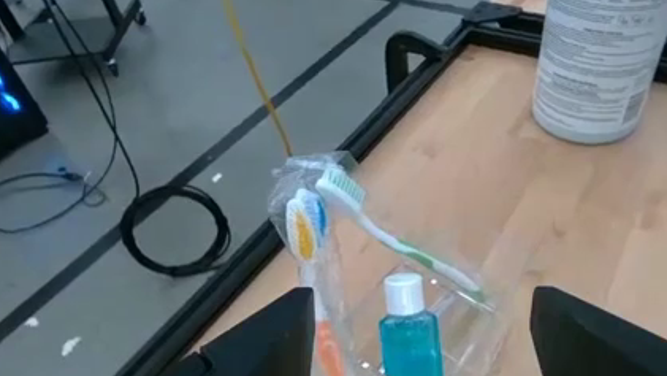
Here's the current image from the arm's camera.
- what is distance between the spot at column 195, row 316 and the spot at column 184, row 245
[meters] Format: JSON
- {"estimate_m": 1.31}
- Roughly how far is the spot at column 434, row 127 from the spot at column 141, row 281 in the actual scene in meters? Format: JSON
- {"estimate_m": 1.29}
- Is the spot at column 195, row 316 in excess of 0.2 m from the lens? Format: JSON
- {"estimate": true}
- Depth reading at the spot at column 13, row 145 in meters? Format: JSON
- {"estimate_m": 2.22}
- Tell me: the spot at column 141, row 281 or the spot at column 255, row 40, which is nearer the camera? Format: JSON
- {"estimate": "spot at column 141, row 281"}
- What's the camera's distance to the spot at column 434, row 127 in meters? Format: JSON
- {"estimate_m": 0.53}
